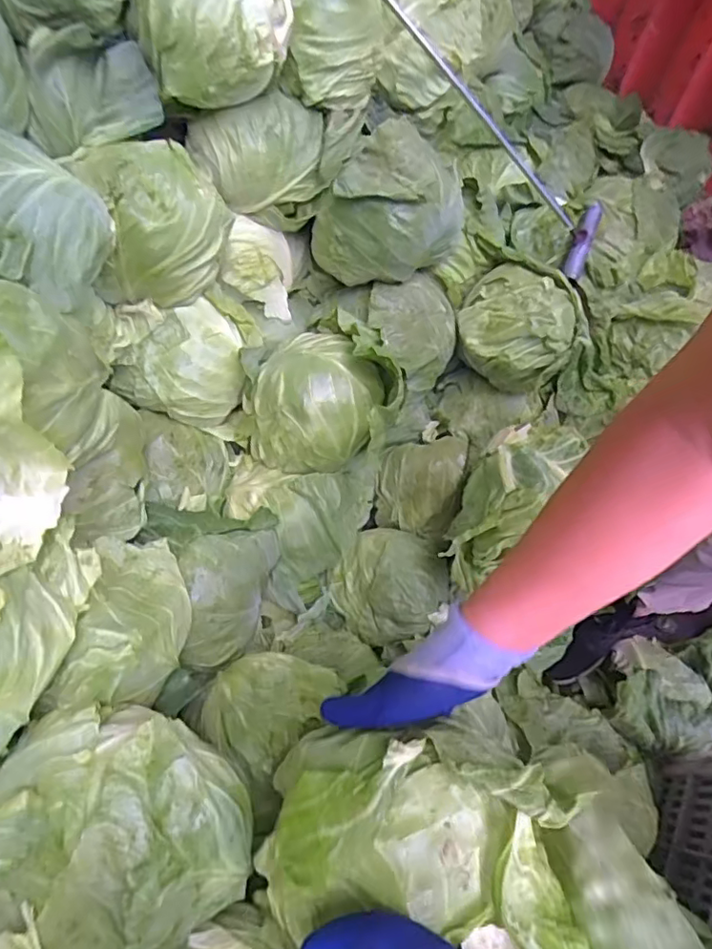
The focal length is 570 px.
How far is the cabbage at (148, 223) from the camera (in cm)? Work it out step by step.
Edges: (160, 139), (160, 308)
Physical size ~ 18.2 cm
Apparent size = 308 - 139 = 169 px
Depth = focal length * physical size / apparent size = 570 * 18.2 / 169 = 61.4 cm
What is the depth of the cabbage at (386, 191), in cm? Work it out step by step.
Edges: (439, 154), (334, 278)
Physical size ~ 20.2 cm
Apparent size = sqrt((439 - 334)**2 + (278 - 154)**2) = 162 px
Depth = focal length * physical size / apparent size = 570 * 20.2 / 162 = 71.1 cm
